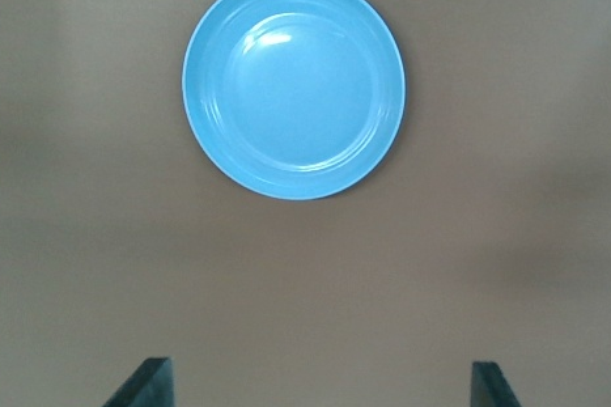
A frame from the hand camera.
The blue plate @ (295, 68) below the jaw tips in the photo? no
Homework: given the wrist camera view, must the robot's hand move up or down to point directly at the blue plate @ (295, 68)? up
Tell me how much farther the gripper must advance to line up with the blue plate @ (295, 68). 0.316 m
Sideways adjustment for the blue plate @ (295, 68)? 0.046 m to the left
